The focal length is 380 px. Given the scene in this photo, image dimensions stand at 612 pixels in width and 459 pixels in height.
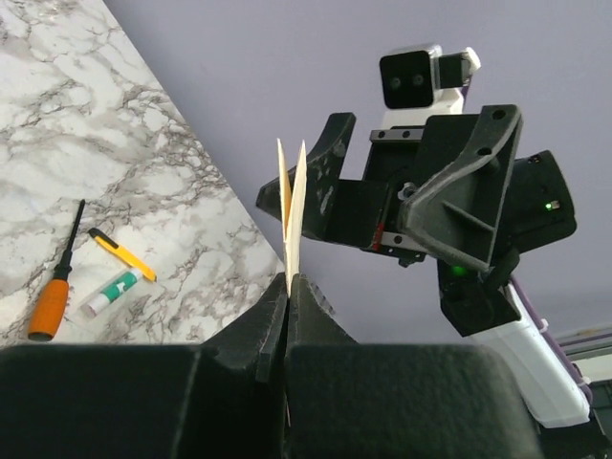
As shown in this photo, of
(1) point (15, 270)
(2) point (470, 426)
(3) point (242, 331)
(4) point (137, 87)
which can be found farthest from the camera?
(4) point (137, 87)

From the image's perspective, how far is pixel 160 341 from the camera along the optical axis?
49.9 cm

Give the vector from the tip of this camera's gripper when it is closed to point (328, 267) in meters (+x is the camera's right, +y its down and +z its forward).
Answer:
(0.048, 0.053, 0.665)

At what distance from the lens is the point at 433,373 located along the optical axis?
3.2 cm

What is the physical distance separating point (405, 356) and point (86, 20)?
782 millimetres

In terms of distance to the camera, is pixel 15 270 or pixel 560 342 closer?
pixel 15 270

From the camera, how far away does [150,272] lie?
20.45 inches

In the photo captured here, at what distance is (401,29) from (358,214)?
0.438 m

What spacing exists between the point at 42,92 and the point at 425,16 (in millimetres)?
552

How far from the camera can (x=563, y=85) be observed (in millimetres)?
541

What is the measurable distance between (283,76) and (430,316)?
0.566 m

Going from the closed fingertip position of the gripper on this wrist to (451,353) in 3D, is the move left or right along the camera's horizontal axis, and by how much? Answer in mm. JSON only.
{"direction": "right", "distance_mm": 19}

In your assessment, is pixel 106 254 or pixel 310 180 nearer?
pixel 310 180

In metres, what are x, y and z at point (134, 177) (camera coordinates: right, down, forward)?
(-0.267, -0.087, 0.570)

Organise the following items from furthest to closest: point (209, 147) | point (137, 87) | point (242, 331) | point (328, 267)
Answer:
point (328, 267), point (209, 147), point (137, 87), point (242, 331)

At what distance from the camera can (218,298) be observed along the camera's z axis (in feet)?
2.011

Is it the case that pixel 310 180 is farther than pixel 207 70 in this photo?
No

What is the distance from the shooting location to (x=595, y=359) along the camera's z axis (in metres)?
0.677

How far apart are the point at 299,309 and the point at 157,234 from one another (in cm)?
51.4

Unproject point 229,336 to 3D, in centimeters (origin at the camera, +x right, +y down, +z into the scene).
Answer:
(-1.8, 2.3, 8.4)

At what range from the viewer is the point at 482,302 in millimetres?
324

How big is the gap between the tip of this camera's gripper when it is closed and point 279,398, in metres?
0.101

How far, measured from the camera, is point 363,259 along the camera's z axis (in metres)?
0.780

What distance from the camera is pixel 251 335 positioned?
85mm

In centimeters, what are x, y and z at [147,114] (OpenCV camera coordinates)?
(-27.9, -20.7, 64.4)

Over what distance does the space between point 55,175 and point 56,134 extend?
0.064 metres

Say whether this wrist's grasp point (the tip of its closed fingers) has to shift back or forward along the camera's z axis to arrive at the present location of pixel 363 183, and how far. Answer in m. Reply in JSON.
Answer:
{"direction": "forward", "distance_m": 0.124}
